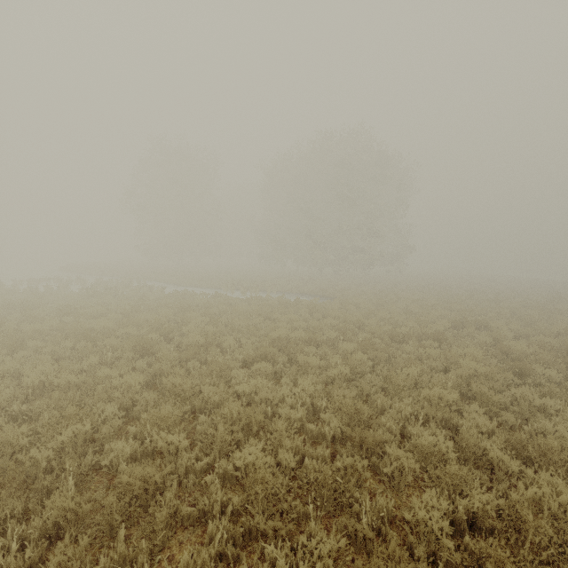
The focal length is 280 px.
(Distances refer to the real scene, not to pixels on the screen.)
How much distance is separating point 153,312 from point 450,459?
11.7 m

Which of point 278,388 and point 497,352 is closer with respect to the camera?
point 278,388

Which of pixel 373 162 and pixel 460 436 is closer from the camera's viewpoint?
pixel 460 436

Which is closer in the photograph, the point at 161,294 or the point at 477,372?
the point at 477,372

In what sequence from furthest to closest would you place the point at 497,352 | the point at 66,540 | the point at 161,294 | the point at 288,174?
the point at 288,174 > the point at 161,294 > the point at 497,352 > the point at 66,540

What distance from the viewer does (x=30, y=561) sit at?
2.80 meters

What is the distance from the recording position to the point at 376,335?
1052 centimetres

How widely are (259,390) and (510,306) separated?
19.0 metres

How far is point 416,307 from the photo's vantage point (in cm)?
1588

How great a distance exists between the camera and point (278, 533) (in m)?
3.15

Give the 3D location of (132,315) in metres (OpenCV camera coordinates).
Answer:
(-6.25, 1.30, 11.73)

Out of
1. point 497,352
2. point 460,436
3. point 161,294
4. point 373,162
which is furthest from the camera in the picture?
point 373,162

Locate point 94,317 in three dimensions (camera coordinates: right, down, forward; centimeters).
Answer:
(-855, 150, 1281)

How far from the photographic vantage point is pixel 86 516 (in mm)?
3219
